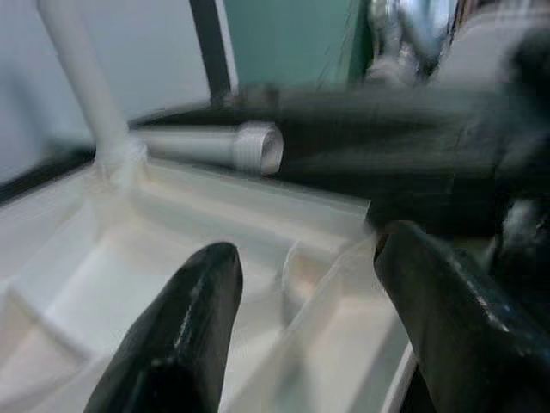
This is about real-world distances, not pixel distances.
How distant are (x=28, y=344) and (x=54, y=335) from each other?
0.015 metres

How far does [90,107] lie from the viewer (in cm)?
37.6

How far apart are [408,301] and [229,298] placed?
43 mm

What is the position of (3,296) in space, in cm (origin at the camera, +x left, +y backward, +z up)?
(18.8, -23.6, -6.1)

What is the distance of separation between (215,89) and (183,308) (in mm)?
854

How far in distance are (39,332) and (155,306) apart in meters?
0.215

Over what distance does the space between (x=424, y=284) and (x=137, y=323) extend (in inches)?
2.33

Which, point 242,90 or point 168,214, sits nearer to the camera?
point 168,214

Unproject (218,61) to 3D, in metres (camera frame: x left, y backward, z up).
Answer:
(0.145, -0.843, 0.352)

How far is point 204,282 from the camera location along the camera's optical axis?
0.238ft

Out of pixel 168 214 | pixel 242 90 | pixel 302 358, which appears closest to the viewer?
pixel 302 358

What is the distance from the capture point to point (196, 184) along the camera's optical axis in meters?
0.345

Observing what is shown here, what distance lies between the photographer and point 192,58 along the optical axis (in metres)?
0.788

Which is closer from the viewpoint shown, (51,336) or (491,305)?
(491,305)

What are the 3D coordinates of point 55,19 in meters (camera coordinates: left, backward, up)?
(0.214, -0.332, 0.180)

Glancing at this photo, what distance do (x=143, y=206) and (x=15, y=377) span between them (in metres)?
0.179

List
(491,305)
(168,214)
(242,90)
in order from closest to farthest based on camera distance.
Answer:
(491,305) < (168,214) < (242,90)

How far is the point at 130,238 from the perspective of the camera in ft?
1.036

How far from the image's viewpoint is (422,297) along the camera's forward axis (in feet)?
0.249

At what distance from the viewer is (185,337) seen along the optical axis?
60 mm

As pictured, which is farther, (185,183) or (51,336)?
(185,183)

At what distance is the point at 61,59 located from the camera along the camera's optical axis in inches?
14.09

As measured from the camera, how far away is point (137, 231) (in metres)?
0.325
